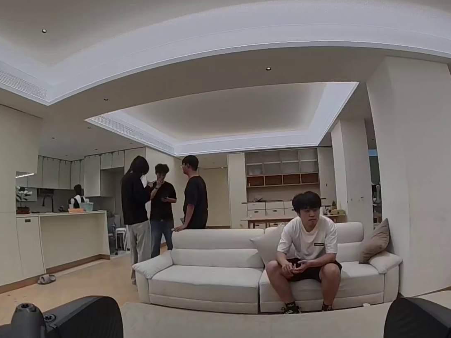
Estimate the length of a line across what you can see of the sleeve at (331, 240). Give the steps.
Physical size ≈ 26.9 cm
Opposite edges: (331, 220), (331, 253)
Apparent size = 253 - 220 = 33 px
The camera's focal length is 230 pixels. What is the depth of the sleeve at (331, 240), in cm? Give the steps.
Depth = focal length · physical size / apparent size = 230 · 26.9 / 33 = 187.5 cm
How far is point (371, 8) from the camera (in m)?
1.597
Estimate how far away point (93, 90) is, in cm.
210.3
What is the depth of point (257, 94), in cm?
353.9
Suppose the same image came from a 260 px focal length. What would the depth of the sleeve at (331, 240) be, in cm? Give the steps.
Depth = focal length · physical size / apparent size = 260 · 26.9 / 33 = 211.9 cm
